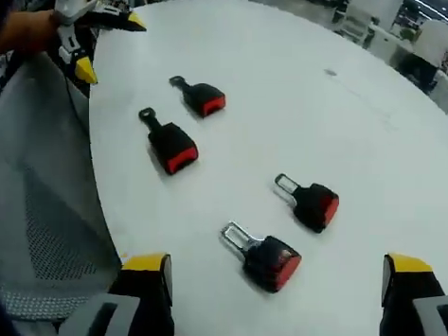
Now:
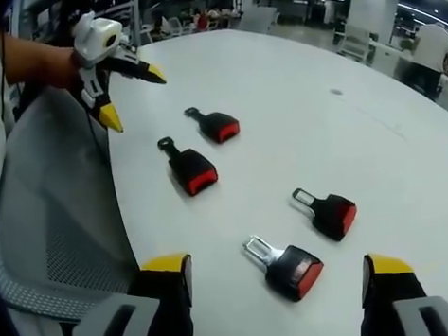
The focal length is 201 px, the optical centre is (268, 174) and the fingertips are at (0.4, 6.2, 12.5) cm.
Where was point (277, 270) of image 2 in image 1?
[255, 260]
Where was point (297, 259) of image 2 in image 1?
[276, 251]
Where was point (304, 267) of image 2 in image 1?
[283, 259]
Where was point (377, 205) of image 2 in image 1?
[359, 197]
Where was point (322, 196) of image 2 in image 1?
[305, 184]
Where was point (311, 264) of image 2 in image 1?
[290, 257]
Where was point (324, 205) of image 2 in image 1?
[307, 195]
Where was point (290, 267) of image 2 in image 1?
[269, 259]
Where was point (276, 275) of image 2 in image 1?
[254, 266]
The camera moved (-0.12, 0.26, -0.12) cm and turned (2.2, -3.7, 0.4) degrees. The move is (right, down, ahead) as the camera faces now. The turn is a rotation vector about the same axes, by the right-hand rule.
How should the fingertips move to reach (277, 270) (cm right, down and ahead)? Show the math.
Same point in image 1: (255, 260)
Lens distortion: small
Corrected for the turn = (255, 260) rotated by (-2.2, 3.7, -0.4) degrees = (269, 269)
Shift in x = 269 - 277 = -8 px, too small to triangulate
Estimated depth ≈ 19.8 cm
Right of the camera ≈ 0.9 cm
Down from the camera ≈ 10.2 cm
From the fingertips = (right, down, depth) - fingertips = (0.9, 10.2, 19.8) - (0.4, 6.2, 12.5) = (0.5, 4.0, 7.3) cm
If I closed now, would that point be between the fingertips? no
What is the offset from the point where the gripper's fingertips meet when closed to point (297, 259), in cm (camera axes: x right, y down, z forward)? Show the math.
Same point in image 1: (276, 251)
Lens distortion: small
Corrected for the turn = (276, 251) rotated by (-2.2, 3.7, -0.4) degrees = (290, 260)
Shift in x = 290 - 297 = -7 px, too small to triangulate
Estimated depth ≈ 20.0 cm
Right of the camera ≈ 3.1 cm
Down from the camera ≈ 9.1 cm
From the fingertips = (right, down, depth) - fingertips = (3.1, 9.1, 20.0) - (0.4, 6.2, 12.5) = (2.7, 2.9, 7.5) cm
If I closed now, would that point be between the fingertips? no
